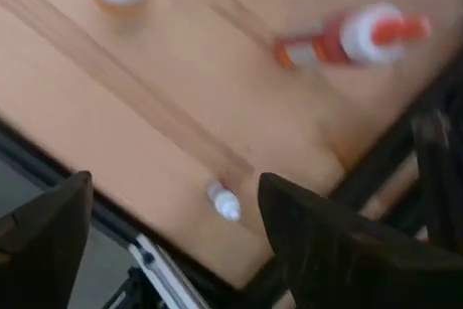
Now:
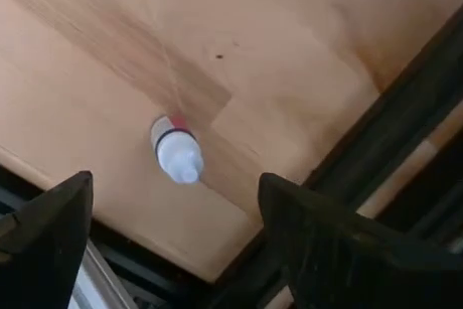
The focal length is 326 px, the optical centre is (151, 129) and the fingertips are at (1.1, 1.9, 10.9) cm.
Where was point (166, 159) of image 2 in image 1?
[220, 206]
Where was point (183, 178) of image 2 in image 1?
[232, 219]
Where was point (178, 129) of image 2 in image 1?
[225, 188]
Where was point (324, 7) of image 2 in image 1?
[307, 122]
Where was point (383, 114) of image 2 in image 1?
[346, 183]
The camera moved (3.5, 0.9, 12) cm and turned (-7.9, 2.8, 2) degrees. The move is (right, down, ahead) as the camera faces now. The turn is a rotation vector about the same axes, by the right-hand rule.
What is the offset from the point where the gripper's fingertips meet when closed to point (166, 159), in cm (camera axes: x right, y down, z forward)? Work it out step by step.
Same point in image 1: (220, 206)
Lens distortion: small
Without the rotation = (220, 206) rotated by (7.9, -2.8, -2) degrees = (204, 157)
Shift in x = 204 - 166 = 38 px
Pixels from centre = 204 - 151 = 53 px
Depth = (focal length * move right - pixels from centre * move ahead) / shift = (326 * 3.5 - 53 * 12) / 38 = (1141 - 636) / 38 = 505 / 38 = 13.3 cm
Right of the camera = (x - centre x) * depth / focal length = (166 - 151) * 13.3 / 326 = 0.6 cm
Down from the camera = (y - centre y) * depth / focal length = (159 - 129) * 13.3 / 326 = 1.2 cm
Offset = (right, down, depth) - fingertips = (0.6, 1.2, 13.3) - (1.1, 1.9, 10.9) = (-0.5, -0.7, 2.4) cm
Would closing now pinch that exact spot? no
